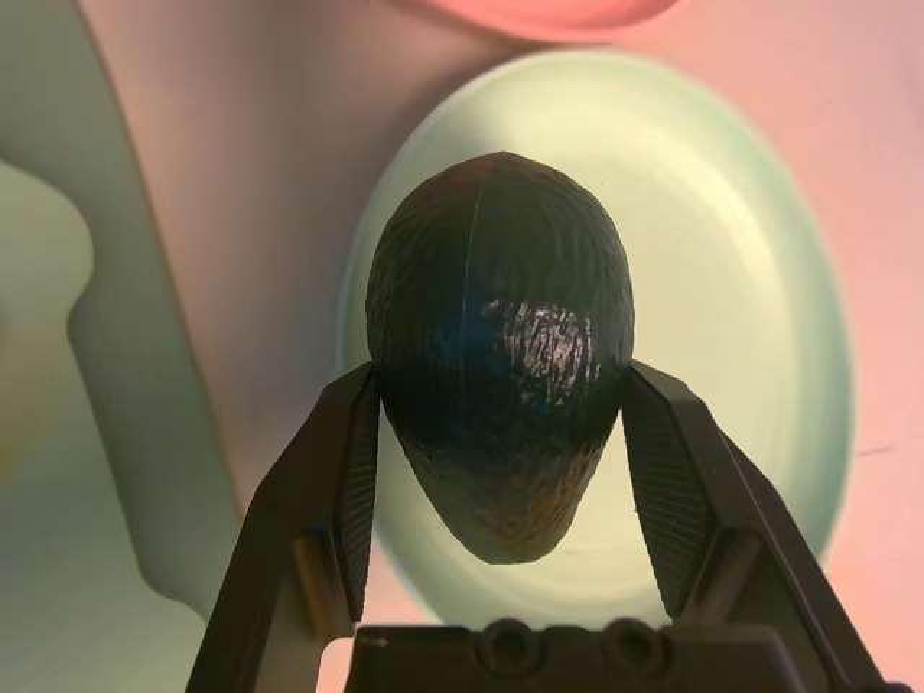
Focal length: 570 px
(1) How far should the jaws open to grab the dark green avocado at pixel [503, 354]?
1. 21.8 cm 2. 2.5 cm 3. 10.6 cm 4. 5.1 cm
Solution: 4
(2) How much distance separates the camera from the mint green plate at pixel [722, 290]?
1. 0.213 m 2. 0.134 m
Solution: 1
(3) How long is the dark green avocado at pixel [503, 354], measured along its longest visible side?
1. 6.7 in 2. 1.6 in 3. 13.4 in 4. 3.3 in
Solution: 4
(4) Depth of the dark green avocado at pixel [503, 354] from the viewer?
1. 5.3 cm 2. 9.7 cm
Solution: 2
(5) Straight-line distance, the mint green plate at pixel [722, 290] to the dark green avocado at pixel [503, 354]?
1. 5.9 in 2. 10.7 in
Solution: 1
